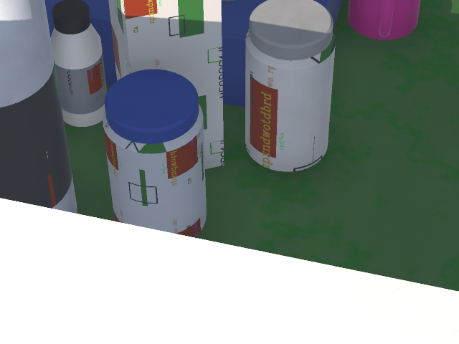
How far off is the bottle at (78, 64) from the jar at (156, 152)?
16.7 centimetres.

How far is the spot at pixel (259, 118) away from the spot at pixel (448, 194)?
16.7 centimetres.

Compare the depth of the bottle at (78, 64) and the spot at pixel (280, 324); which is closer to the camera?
The spot at pixel (280, 324).

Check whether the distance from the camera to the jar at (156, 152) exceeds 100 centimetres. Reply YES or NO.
NO.

